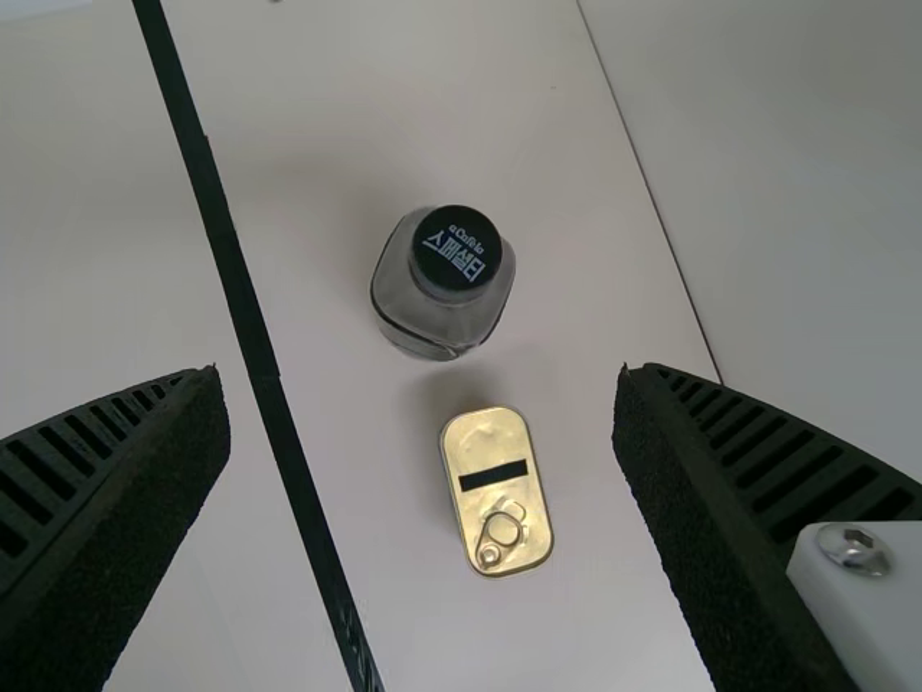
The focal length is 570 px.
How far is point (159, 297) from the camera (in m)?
0.375
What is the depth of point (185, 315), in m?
0.376
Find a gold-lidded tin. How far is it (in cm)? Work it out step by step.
Location: (504, 519)
Endpoints: (477, 412), (516, 572)
Span in pixels = sqrt((516 - 477)**2 + (572 - 412)**2) = 165 px
Real span ~ 9.8 cm
Distance from the camera = focal length * real span / span in pixels = 570 * 9.8 / 165 = 33.9 cm
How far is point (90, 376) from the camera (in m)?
0.363
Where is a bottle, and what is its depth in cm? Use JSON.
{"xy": [442, 277], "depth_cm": 23.5}
